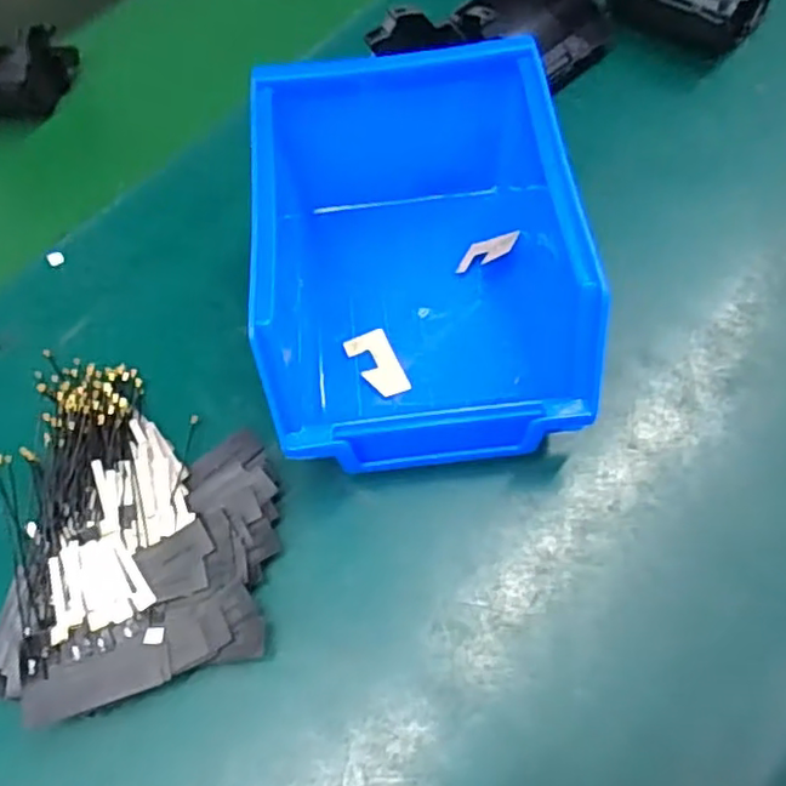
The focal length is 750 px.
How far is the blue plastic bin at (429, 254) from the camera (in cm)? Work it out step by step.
Endpoints: (429, 51), (429, 465)
Actual span ~ 15.5 cm
Span in the image = 465 - 51 = 414 px
Distance = focal length * actual span / span in the image = 750 * 15.5 / 414 = 28.1 cm
